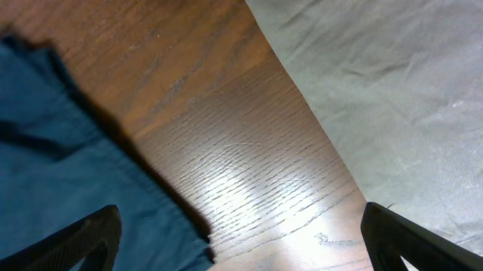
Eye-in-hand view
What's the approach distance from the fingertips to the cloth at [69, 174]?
4.9 inches
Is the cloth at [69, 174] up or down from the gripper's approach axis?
Down
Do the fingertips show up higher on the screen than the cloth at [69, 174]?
No
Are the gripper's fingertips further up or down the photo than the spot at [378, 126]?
Down
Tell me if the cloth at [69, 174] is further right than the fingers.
No
